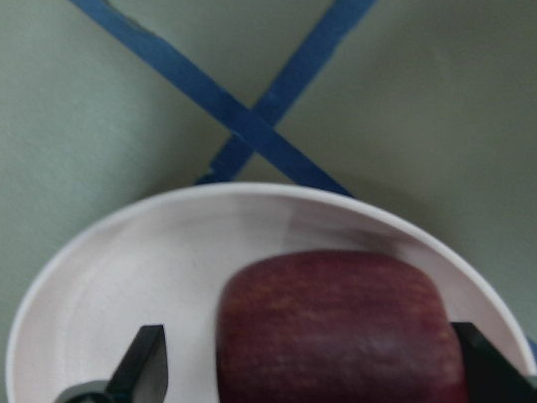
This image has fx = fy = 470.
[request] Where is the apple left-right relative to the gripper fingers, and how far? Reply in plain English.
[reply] Lining my fingers up with the apple takes a sideways move of 6 millimetres to the right.
